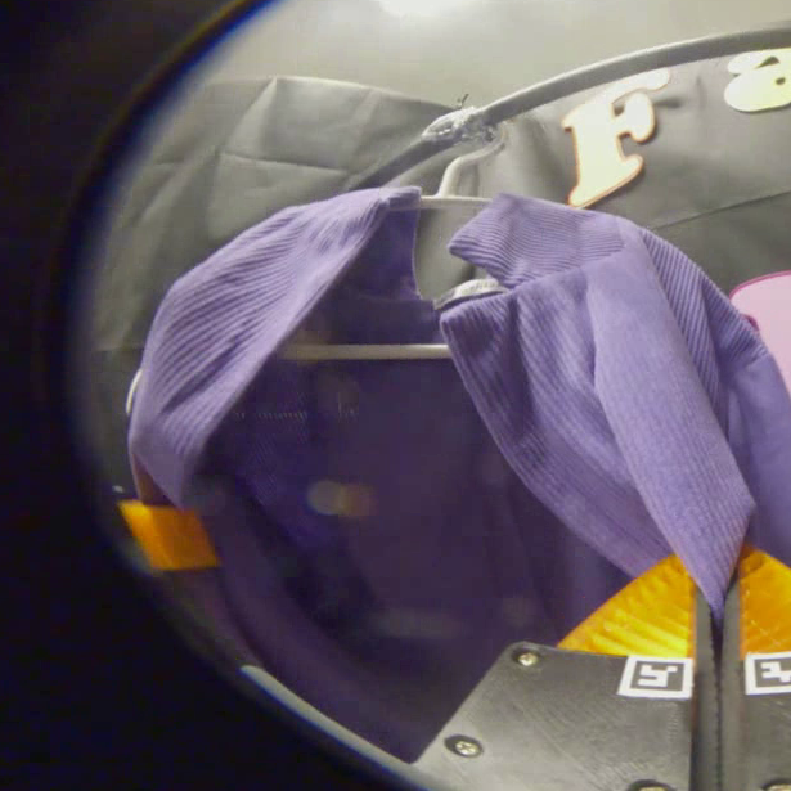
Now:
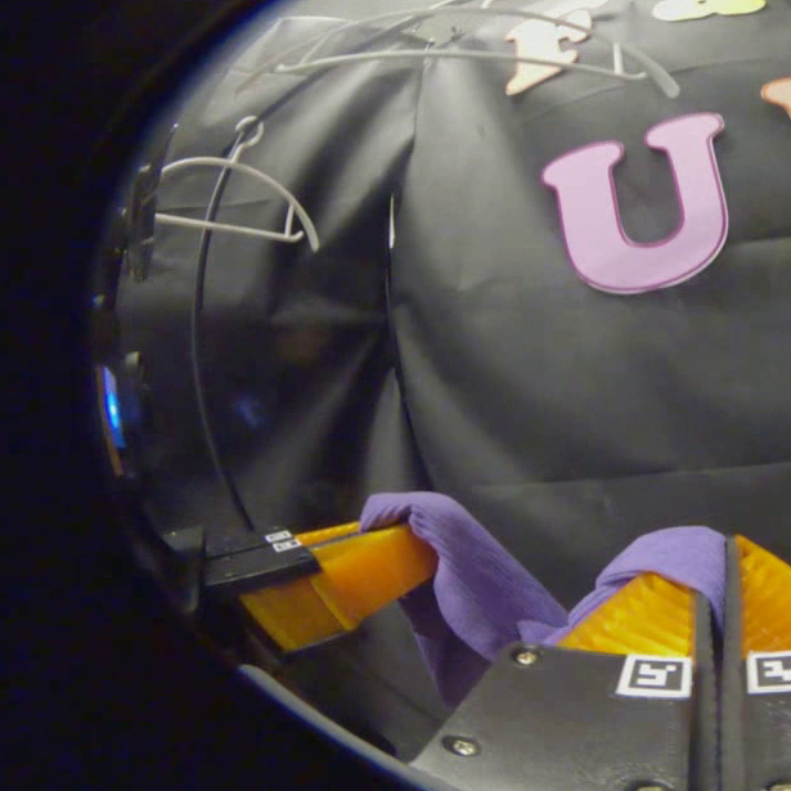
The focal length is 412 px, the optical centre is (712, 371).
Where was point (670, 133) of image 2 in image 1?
[759, 297]
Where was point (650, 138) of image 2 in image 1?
[735, 302]
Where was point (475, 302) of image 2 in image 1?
hidden
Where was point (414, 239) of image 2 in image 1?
hidden
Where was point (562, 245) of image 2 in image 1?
hidden
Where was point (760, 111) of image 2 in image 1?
out of view
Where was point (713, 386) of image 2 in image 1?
out of view
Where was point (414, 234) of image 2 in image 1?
hidden
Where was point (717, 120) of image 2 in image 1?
out of view
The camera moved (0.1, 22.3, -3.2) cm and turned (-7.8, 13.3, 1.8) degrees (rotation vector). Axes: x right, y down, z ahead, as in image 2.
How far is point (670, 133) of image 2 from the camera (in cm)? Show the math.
Same point in image 1: (759, 297)
Lens distortion: too large to triangulate
Depth ≈ 50.8 cm
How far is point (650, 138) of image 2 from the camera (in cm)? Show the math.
Same point in image 1: (735, 302)
Lens distortion: too large to triangulate
Depth ≈ 51.5 cm
